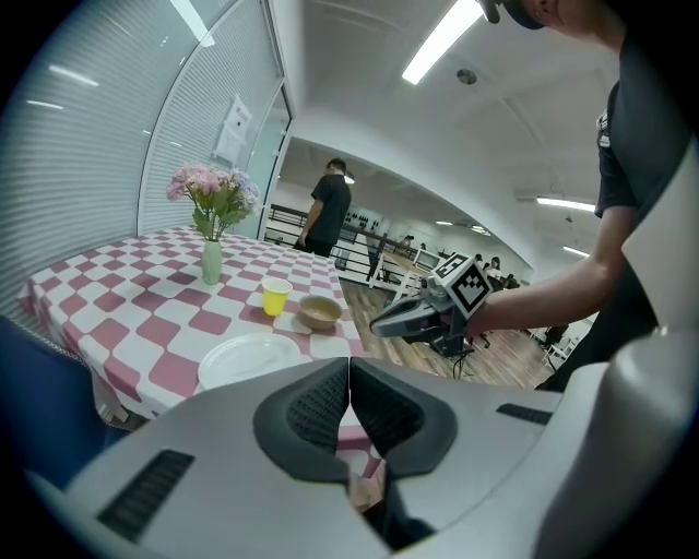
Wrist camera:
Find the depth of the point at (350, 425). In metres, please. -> It's about 0.20 m away.
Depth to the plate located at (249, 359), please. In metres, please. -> Depth: 0.25 m.
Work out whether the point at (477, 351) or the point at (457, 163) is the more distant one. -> The point at (457, 163) is more distant.
